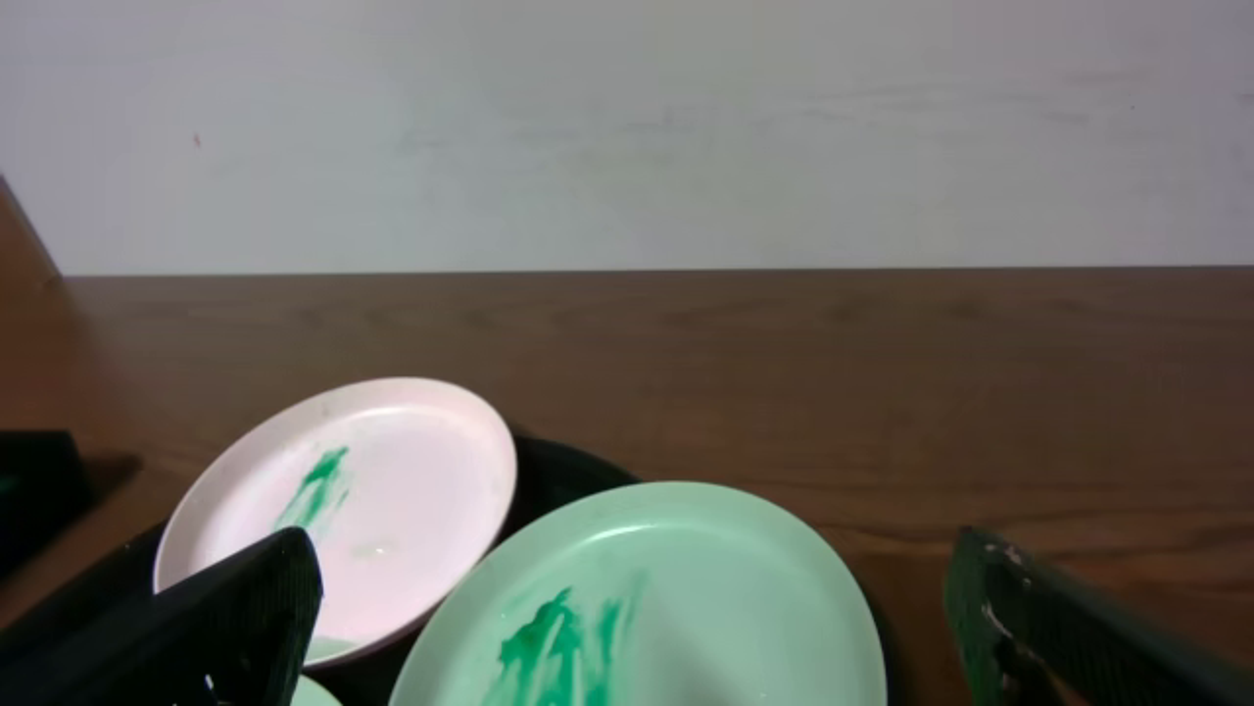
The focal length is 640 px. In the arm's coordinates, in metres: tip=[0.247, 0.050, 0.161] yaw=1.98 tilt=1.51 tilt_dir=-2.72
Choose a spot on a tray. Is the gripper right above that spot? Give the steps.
Tray: at (569, 471)
Where the gripper would land: below the image
Offset right in the image ≈ -0.060 m
Offset up in the image ≈ 0.236 m
Image right, in the arm's axes = (cos(yaw), sin(yaw)) = (cos(1.98), sin(1.98)) = (-0.398, 0.917)
Image up, in the arm's axes = (-sin(yaw), cos(yaw)) = (-0.917, -0.398)
Move = offset right × image right + offset up × image up = -0.060 × (-0.398, 0.917) + 0.236 × (-0.917, -0.398) = (-0.193, -0.149) m
Goal = tip + move = (0.247, 0.050) + (-0.193, -0.149) = (0.054, -0.099) m
Length of the move = √((-0.193)² + (-0.149)²) = 0.244 m
Lined up (within 0.02 m)? 0.244 ≥ 0.02, so no
